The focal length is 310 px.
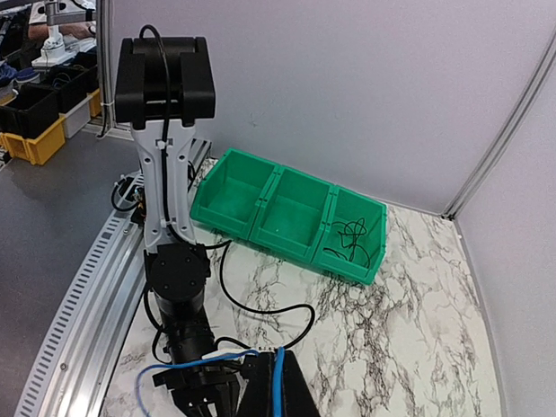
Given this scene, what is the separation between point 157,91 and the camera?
10.35 inches

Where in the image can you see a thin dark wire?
(354, 235)

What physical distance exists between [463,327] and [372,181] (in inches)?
17.72

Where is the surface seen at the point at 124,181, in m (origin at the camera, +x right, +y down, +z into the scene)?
(-0.337, -0.058, 0.622)

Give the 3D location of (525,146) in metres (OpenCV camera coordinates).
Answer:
(0.595, -0.147, 0.572)

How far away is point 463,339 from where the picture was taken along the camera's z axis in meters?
0.524

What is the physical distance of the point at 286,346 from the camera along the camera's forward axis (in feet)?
1.484

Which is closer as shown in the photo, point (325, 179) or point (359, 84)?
point (359, 84)

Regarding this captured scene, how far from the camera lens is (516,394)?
1.363ft

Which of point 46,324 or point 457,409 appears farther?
point 457,409

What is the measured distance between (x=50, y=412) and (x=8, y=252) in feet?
1.025

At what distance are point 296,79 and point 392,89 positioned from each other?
21.8cm

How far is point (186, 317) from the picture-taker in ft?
1.028

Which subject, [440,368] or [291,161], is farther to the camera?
[291,161]

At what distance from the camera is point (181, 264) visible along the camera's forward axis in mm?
298

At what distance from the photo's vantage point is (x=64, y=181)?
0.579 metres

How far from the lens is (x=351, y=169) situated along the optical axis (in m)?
0.804

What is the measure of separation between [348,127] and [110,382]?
709mm
